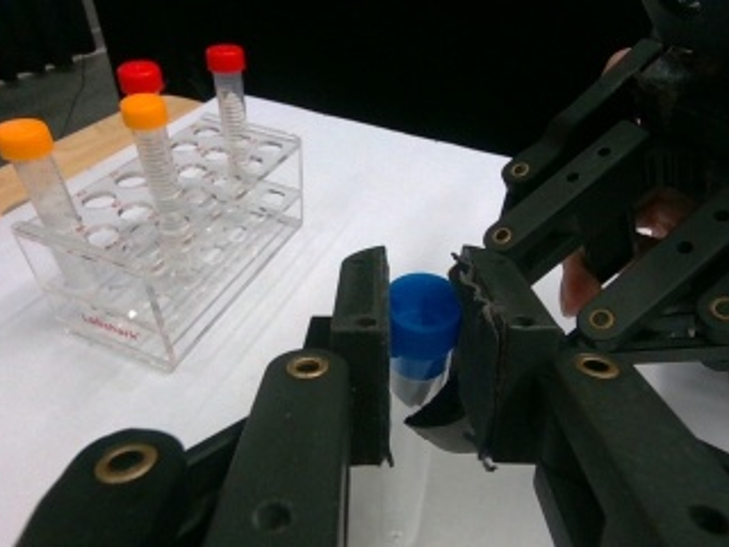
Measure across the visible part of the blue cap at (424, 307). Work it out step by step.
True span: about 1.6 cm
Opposite edges: (424, 274), (424, 358)
Span in the image = 358 - 274 = 84 px
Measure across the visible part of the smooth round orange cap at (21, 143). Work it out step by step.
True span: about 1.9 cm
Opposite edges: (21, 119), (21, 160)
Span in the image = 160 - 119 = 41 px
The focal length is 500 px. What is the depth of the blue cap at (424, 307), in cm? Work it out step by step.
Depth = focal length * true span / span in the image = 500 * 1.6 / 84 = 9.5 cm
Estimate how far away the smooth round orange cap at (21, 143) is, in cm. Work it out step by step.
Depth = focal length * true span / span in the image = 500 * 1.9 / 41 = 23.2 cm
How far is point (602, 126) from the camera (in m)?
0.140
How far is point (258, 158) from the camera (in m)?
0.312
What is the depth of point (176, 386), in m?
0.263
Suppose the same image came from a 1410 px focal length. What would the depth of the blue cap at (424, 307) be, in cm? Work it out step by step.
Depth = focal length * true span / span in the image = 1410 * 1.6 / 84 = 26.9 cm
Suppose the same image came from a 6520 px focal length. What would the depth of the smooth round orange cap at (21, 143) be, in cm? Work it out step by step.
Depth = focal length * true span / span in the image = 6520 * 1.9 / 41 = 302.1 cm
